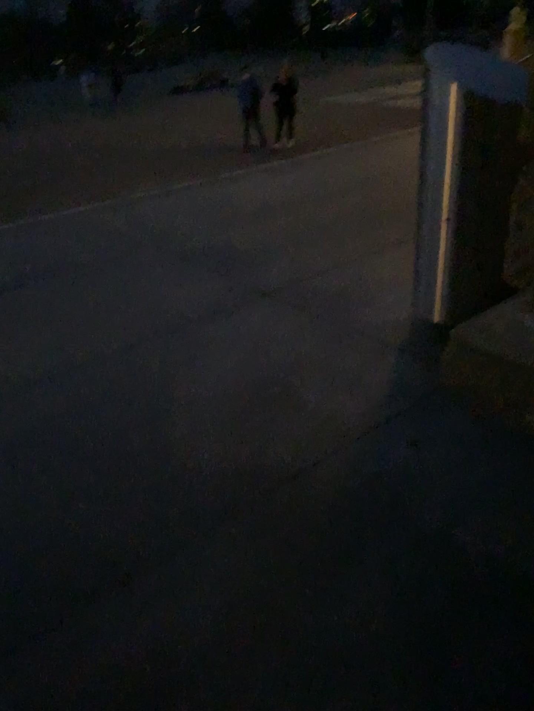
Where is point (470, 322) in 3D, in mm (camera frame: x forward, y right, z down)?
(2412, 832, -104)

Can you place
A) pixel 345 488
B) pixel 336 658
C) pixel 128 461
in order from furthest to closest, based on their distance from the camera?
1. pixel 128 461
2. pixel 345 488
3. pixel 336 658

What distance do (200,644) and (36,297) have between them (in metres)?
2.75

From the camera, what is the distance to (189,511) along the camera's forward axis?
6.42ft

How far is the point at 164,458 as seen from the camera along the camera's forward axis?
87.1 inches

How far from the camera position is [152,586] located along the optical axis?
170 centimetres

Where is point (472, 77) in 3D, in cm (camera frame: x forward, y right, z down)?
(237, 83, -108)

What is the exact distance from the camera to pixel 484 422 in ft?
7.37

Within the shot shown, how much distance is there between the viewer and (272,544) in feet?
5.93

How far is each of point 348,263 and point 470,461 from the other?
1953 mm

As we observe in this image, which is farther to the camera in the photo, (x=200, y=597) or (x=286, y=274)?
(x=286, y=274)

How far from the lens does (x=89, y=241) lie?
458 centimetres

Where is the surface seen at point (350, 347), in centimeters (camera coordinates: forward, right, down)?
(281, 40, 0)

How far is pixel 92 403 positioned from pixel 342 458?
3.72ft

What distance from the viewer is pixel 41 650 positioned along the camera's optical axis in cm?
156

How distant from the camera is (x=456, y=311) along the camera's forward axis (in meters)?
2.85

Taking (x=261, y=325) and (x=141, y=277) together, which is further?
(x=141, y=277)

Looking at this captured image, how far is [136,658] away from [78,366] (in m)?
1.63

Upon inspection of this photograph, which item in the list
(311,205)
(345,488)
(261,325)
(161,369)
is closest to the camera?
(345,488)

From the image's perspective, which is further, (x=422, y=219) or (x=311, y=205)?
(x=311, y=205)

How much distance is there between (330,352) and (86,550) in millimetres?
1416

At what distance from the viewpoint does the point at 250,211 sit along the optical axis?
4.97 m

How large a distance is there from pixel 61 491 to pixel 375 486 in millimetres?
1098
